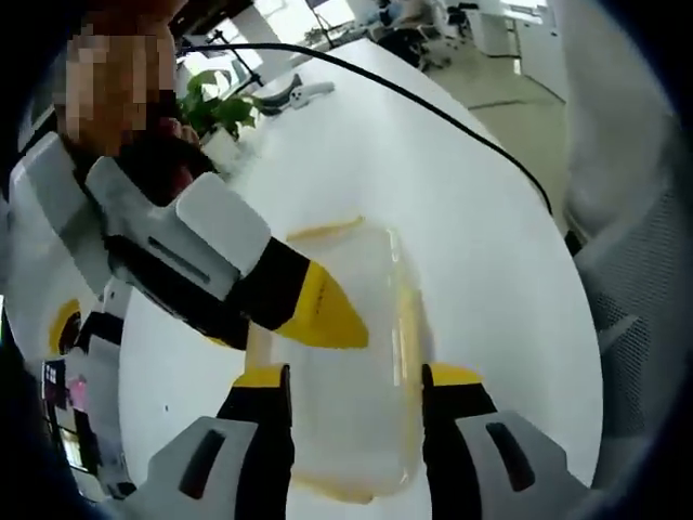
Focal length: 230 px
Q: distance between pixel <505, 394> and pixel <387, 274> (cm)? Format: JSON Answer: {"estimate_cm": 15.0}
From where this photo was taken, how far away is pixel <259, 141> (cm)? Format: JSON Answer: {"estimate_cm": 52.4}
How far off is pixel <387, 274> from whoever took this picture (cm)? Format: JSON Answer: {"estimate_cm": 21.1}
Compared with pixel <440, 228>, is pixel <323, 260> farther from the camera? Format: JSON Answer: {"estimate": true}
